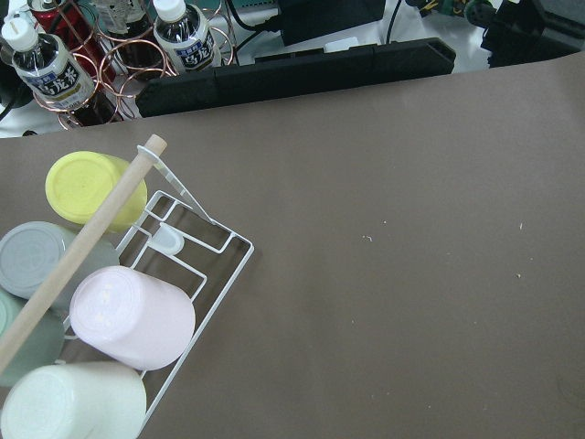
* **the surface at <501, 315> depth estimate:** 17.3in
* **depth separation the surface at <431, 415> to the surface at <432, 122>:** 3.9in
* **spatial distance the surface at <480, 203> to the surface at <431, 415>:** 9.1in
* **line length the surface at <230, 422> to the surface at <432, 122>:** 15.9in
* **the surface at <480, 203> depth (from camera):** 18.8in
